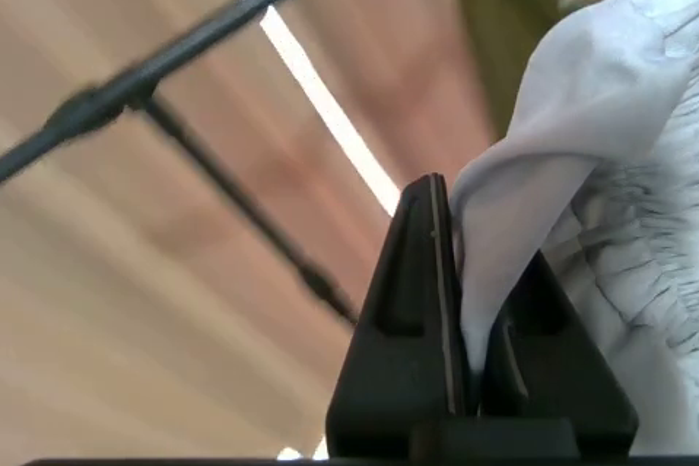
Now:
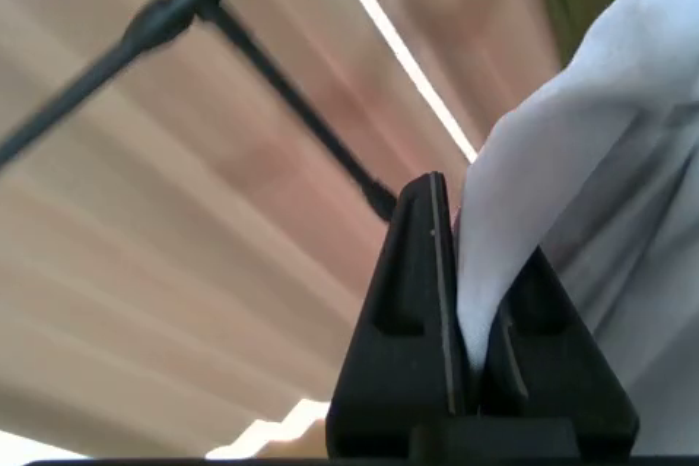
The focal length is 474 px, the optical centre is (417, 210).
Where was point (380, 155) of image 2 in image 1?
[319, 223]
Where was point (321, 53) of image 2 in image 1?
[262, 125]
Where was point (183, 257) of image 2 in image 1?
[107, 325]
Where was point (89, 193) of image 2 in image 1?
[3, 260]
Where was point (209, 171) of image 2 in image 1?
[140, 238]
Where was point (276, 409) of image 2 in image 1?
out of view
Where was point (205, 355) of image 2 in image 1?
[126, 428]
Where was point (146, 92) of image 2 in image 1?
[75, 159]
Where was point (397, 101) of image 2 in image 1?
[337, 172]
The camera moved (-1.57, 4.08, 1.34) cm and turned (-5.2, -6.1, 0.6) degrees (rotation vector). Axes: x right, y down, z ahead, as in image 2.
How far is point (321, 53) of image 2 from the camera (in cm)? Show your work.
Match in image 1: (262, 125)
Lens distortion: small
With the camera's turn undone = (262, 125) rotated by (5.2, 6.1, -0.6) degrees = (313, 84)
Disparity in y = 84 - 53 = 31 px
Pixels from centre = 84 - 210 = -126 px
Depth = (focal length * move down - pixels from centre * move ahead) / disparity = (474 * 4.08 - (-126) * 1.34) / 31 = (1933.92 - (-168.84)) / 31 = 2102.76 / 31 = 67.8 cm
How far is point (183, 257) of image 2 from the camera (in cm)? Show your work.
Match in image 1: (107, 325)
Lens distortion: small
With the camera's turn undone = (107, 325) rotated by (5.2, 6.1, -0.6) degrees = (180, 278)
Disparity in y = 278 - 257 = 21 px
Pixels from centre = 278 - 210 = 68 px
Depth = (focal length * move down - pixels from centre * move ahead) / disparity = (474 * 4.08 - 68 * 1.34) / 21 = (1933.92 - 91.12) / 21 = 1842.8 / 21 = 87.8 cm
